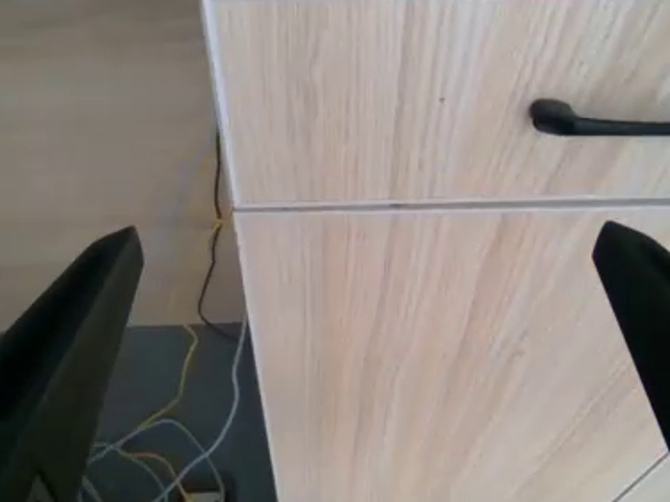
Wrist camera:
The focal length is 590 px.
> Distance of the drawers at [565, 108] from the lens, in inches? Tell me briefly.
Estimated at 12.7 inches.
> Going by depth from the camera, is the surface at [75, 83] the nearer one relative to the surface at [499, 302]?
no
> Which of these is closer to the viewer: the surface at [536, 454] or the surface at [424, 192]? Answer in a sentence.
The surface at [424, 192] is in front.
